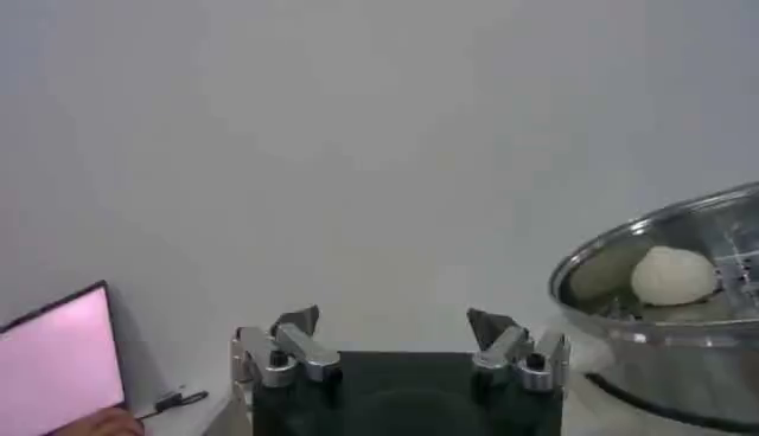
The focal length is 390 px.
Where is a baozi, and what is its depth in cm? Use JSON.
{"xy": [674, 275], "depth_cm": 39.3}
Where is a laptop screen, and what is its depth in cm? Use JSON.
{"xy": [59, 369], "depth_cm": 72.8}
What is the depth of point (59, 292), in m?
0.766
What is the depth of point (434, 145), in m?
0.627
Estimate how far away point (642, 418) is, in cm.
28.9
